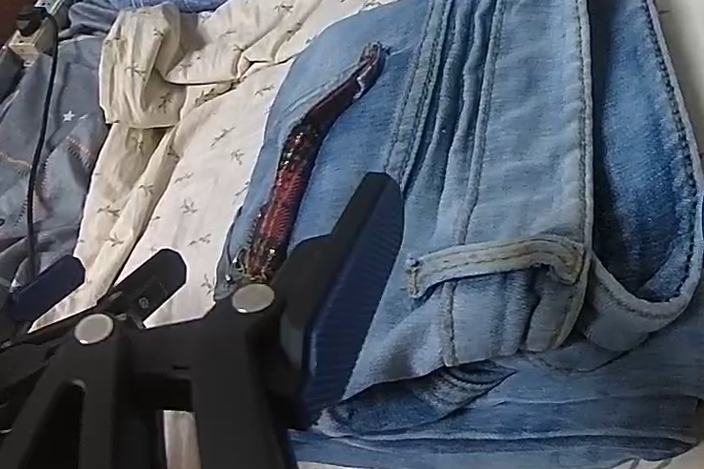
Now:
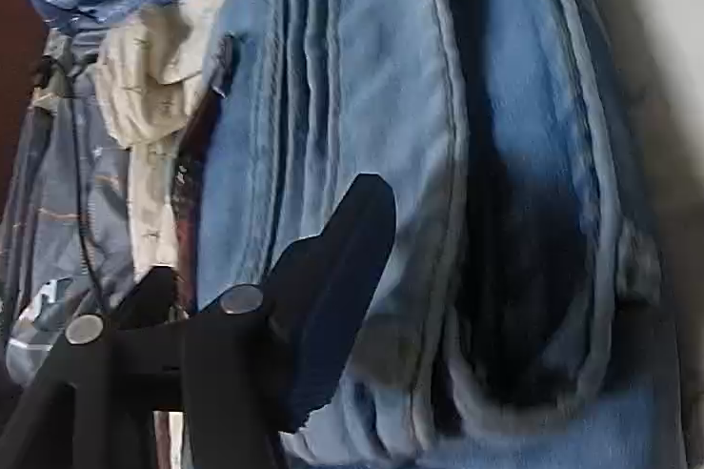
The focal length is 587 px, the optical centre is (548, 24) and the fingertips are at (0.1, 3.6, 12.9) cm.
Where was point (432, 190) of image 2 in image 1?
[566, 182]
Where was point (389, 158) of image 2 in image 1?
[530, 158]
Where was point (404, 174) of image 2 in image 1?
[543, 170]
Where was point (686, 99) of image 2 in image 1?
out of view
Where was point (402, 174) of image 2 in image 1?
[541, 169]
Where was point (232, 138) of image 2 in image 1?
[370, 120]
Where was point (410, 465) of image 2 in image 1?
[460, 411]
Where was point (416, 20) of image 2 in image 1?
[563, 74]
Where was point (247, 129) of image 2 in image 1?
[389, 116]
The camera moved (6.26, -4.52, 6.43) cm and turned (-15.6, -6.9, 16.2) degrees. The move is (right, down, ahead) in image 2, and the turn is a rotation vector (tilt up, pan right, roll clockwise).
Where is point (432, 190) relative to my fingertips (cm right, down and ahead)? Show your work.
Same point in image 1: (566, 182)
Lens distortion: small
Without the rotation = (566, 182) rotated by (15.6, 6.9, -16.2) degrees = (656, 1)
Shift in x = 656 − 432 = 224 px
Pixels from centre = 656 − 548 = 108 px
Depth = (focal length × move right − pixels from centre × move ahead) / shift = (587 × 6.26 − 108 × 6.43) / 224 = (3674.62 − 694.44) / 224 = 2980.18 / 224 = 13.3 cm
Right of the camera ≈ -2.7 cm
Down from the camera ≈ 3.9 cm
Offset = (right, down, depth) − fingertips = (-2.7, 3.9, 13.3) − (0.1, 3.6, 12.9) = (-2.8, 0.3, 0.4) cm
Would closing now pinch that exact spot? maybe
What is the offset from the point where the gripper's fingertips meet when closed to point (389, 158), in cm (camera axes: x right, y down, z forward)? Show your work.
Same point in image 1: (530, 158)
Lens distortion: small
Without the rotation = (530, 158) rotated by (15.6, 6.9, -16.2) degrees = (615, -12)
Shift in x = 615 − 389 = 226 px
Pixels from centre = 615 − 548 = 67 px
Depth = (focal length × move right − pixels from centre × move ahead) / shift = (587 × 6.26 − 67 × 6.43) / 226 = (3674.62 − 430.81) / 226 = 3243.81 / 226 = 14.4 cm
Right of the camera ≈ -4.1 cm
Down from the camera ≈ 3.4 cm
Offset = (right, down, depth) − fingertips = (-4.1, 3.4, 14.4) − (0.1, 3.6, 12.9) = (-4.2, -0.2, 1.5) cm
Would closing now pinch that exact spot? maybe
